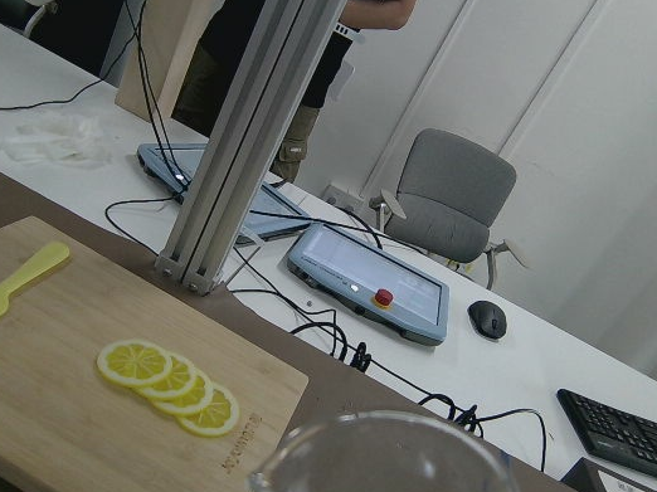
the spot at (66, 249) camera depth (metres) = 0.557
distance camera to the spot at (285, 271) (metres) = 0.972
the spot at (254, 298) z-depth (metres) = 0.866
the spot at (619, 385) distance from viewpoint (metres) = 1.195
